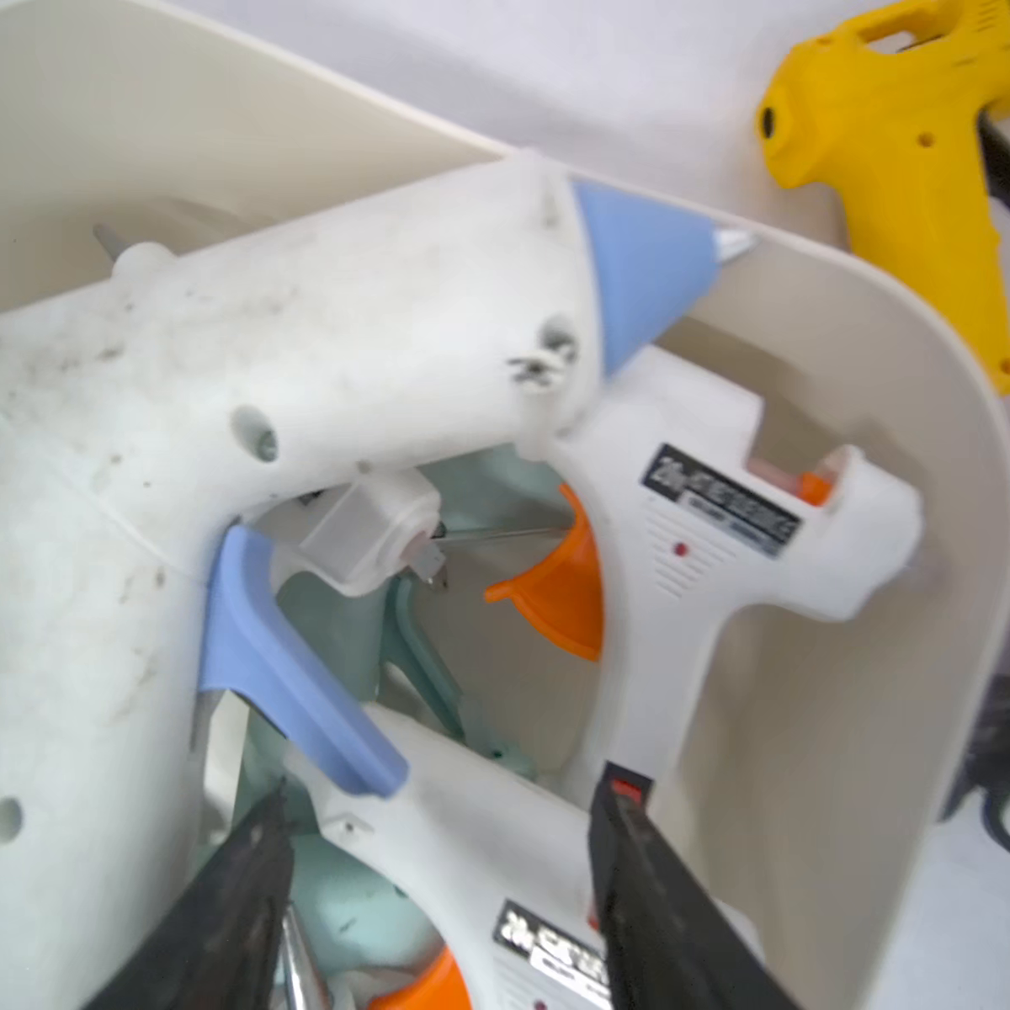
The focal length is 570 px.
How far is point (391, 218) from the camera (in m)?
0.093
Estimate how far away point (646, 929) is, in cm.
7.6
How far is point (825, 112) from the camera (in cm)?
16.1
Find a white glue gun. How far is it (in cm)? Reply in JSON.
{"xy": [42, 465], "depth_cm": 9.3}
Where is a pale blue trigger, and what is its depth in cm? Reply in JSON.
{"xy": [261, 661], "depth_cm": 9.9}
